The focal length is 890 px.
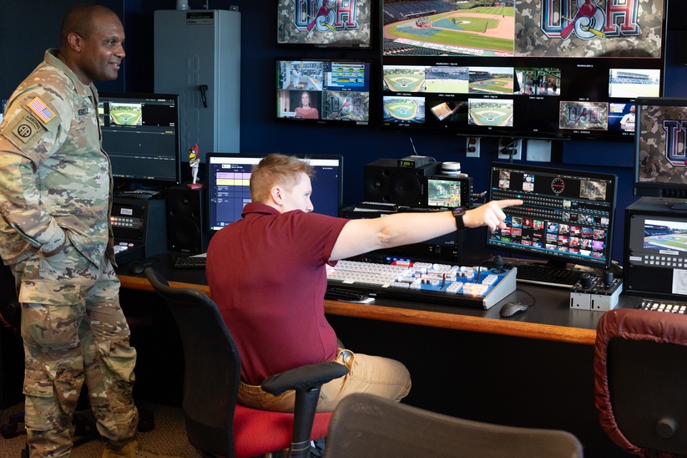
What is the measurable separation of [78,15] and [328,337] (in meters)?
1.35

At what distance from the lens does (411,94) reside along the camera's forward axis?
5.00 m

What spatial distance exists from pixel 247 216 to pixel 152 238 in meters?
1.30

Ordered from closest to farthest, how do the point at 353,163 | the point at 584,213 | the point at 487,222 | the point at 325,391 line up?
the point at 487,222, the point at 325,391, the point at 584,213, the point at 353,163

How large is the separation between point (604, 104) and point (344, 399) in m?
3.42

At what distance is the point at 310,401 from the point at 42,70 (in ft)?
4.61

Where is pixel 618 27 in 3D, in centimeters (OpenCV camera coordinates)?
(140, -102, 450)

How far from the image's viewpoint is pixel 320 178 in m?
3.64

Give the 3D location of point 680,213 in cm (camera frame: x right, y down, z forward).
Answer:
(115, -5, 305)

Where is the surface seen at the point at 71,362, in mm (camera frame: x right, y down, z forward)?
(-924, 452, 3018)

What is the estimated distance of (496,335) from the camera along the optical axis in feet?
11.1

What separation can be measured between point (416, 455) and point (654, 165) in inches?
74.6

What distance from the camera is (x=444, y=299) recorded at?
9.86ft

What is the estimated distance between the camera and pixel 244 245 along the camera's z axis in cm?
252

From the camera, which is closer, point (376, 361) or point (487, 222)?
point (487, 222)

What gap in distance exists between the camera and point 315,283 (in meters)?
2.54

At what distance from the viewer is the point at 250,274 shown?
8.15ft

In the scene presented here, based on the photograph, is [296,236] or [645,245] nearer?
[296,236]

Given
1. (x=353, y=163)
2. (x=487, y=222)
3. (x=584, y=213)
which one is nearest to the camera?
(x=487, y=222)

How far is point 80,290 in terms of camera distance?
297 centimetres

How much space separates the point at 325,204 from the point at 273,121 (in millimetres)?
1927

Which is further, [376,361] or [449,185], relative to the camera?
[449,185]

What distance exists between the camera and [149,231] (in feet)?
12.3
